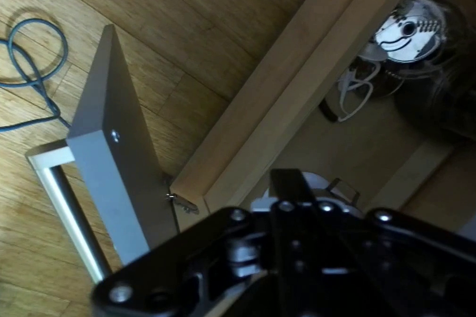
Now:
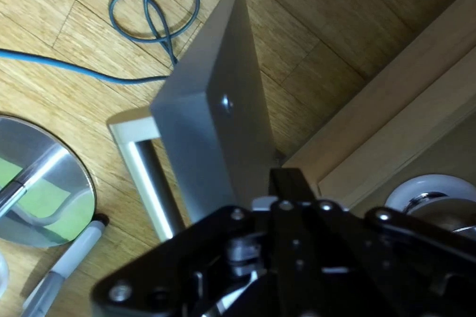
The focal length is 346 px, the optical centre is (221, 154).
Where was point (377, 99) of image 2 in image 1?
[238, 117]
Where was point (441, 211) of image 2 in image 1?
hidden
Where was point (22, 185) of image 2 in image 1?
out of view
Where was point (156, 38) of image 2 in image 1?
[27, 82]
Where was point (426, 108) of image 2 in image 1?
[274, 120]
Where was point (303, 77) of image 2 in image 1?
[176, 105]
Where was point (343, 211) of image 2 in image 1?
on the gripper
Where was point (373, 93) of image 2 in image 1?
[234, 113]
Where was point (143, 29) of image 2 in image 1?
[11, 74]
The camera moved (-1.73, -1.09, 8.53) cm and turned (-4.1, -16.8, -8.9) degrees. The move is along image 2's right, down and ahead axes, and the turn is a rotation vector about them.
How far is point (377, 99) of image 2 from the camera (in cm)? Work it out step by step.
Same point in image 1: (238, 117)
Lens distortion: small
Corrected for the turn = (238, 117) rotated by (4.1, 16.8, 8.9) degrees = (353, 100)
Shift in x = 353 - 377 = -24 px
Pixels from centre = 353 - 221 = 132 px
Depth = (focal length * move right - pixels from centre * move ahead) / shift = (346 * (-1.73) - 132 * 8.53) / (-24) = (-598.58 - 1125.96) / (-24) = -1724.54 / (-24) = 71.9 cm
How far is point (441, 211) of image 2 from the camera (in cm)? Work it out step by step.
Same point in image 1: hidden, so can't triangulate
Estimated depth ~ 66.9 cm
